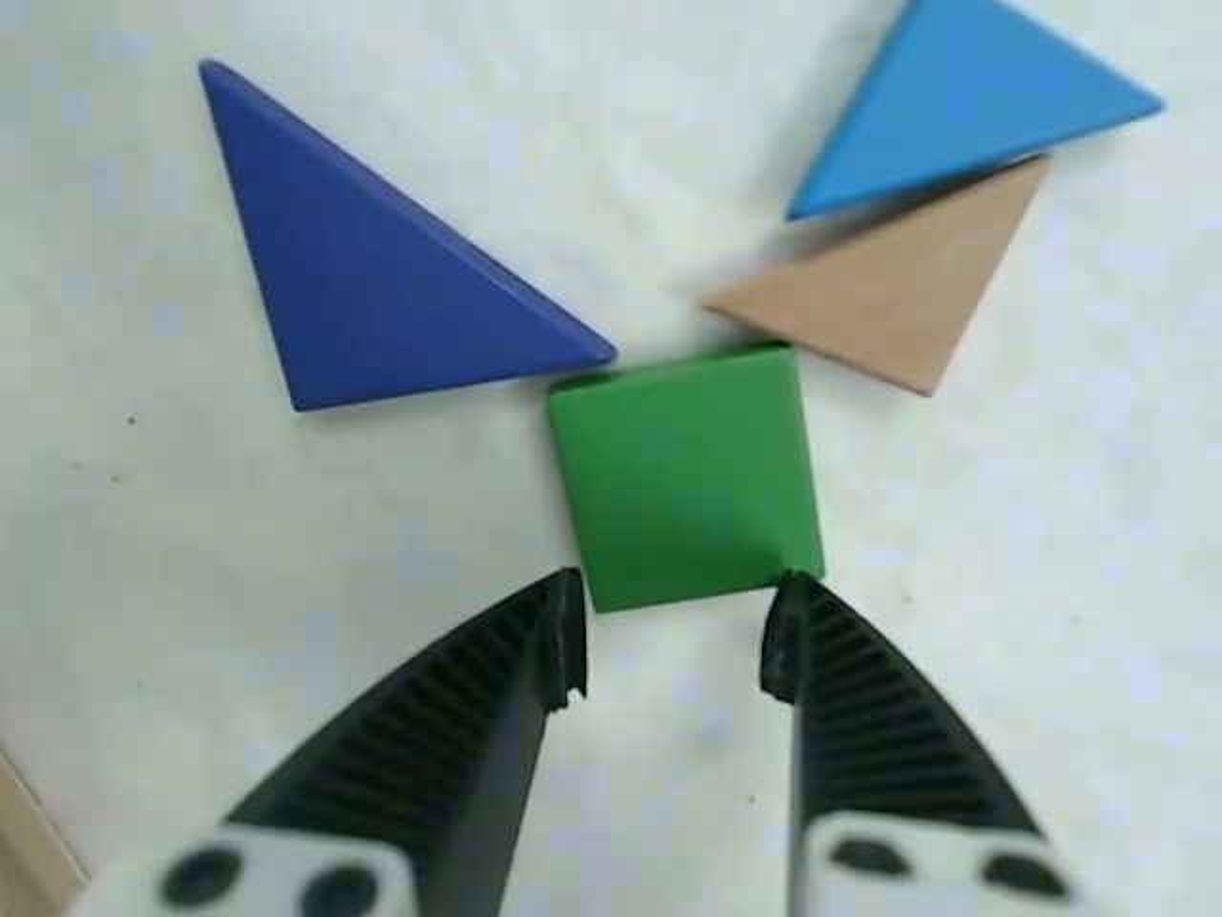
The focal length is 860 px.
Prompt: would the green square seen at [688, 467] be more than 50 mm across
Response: no

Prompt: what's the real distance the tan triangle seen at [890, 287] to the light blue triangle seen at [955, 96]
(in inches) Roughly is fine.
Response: 1 in or so.

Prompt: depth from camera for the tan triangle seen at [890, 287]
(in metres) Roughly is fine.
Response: It's 0.11 m away.

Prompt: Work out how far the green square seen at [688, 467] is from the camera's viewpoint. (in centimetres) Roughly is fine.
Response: Approximately 12 cm.

